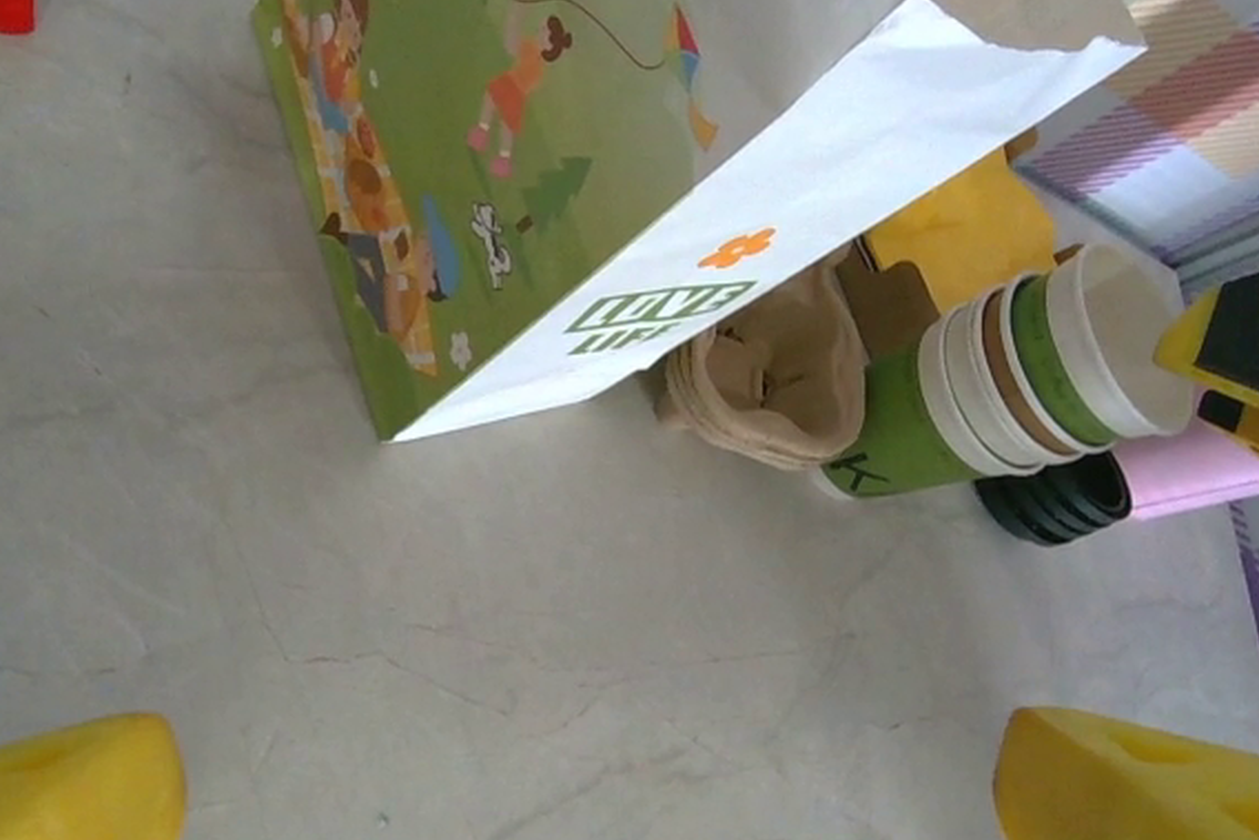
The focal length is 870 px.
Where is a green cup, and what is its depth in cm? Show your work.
Position in the image: (1038, 349)
Opposite edges: (1019, 287), (1087, 444)
Apparent size = √((1087 - 1019)² + (444 - 287)²) = 171 px
Real size ≈ 7.4 cm
Depth = focal length · real size / apparent size = 870 · 7.4 / 171 = 37.6 cm
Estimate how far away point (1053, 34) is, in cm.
21.1
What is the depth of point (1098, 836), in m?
0.08
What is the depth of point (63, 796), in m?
0.07
